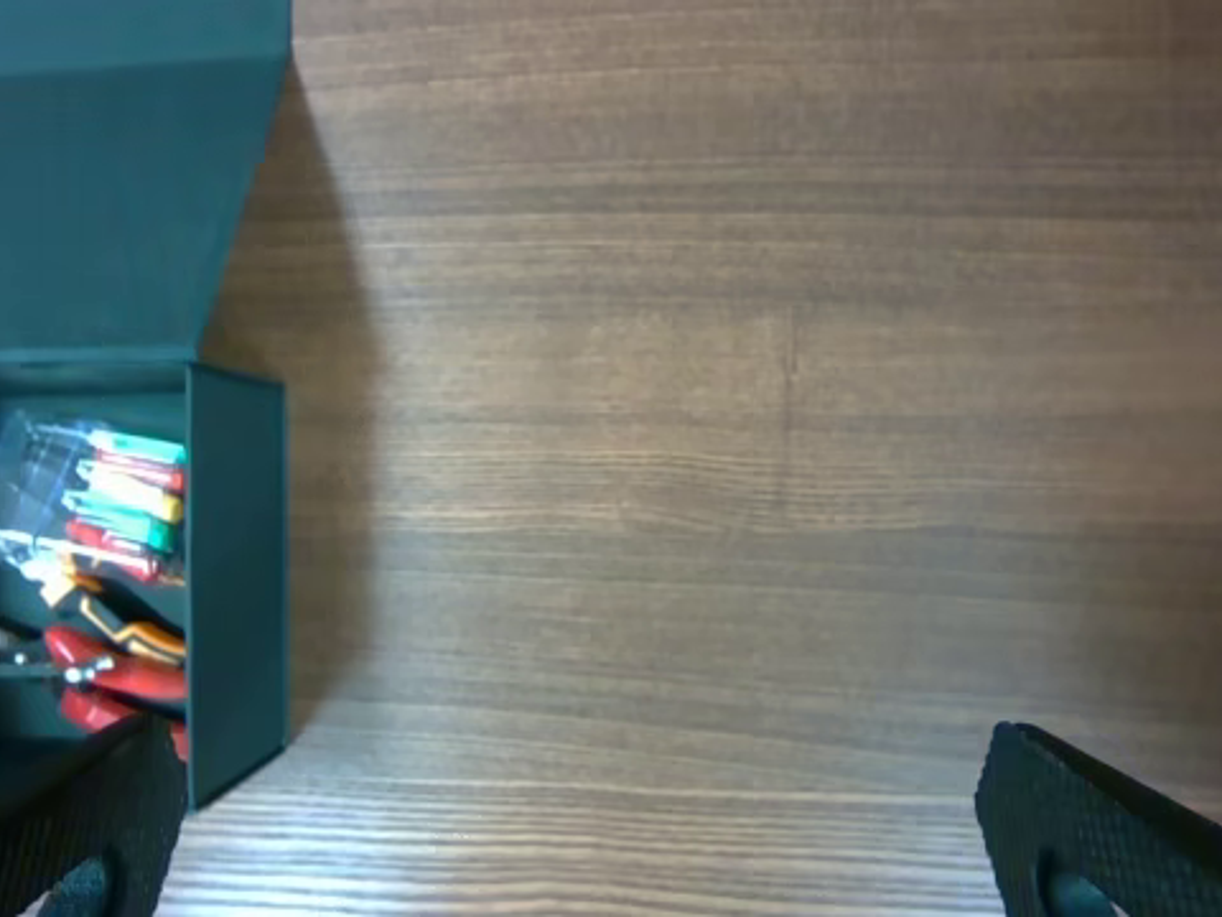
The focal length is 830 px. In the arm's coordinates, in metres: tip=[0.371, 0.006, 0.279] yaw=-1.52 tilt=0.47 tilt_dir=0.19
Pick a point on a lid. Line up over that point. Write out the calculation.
Lid: at (26, 243)
Going straight down, the gripper lands at: (628, 553)
Offset right in the image ≈ -0.265 m
Offset up in the image ≈ 0.136 m
Image right, in the arm's axes = (cos(yaw), sin(yaw)) = (cos(-1.52), sin(-1.52)) = (0.051, -0.999)
Image up, in the arm's axes = (-sin(yaw), cos(yaw)) = (0.999, 0.051)
Move = offset right · image right + offset up · image up = -0.265 · (0.051, -0.999) + 0.136 · (0.999, 0.051) = (0.122, 0.272) m
Target = tip + move = (0.371, 0.006) + (0.122, 0.272) = (0.493, 0.278) m
Distance to move = √(0.122² + 0.272²) = 0.298 m
Already lined up (within 0.02 m)? 0.298 ≥ 0.02, so no
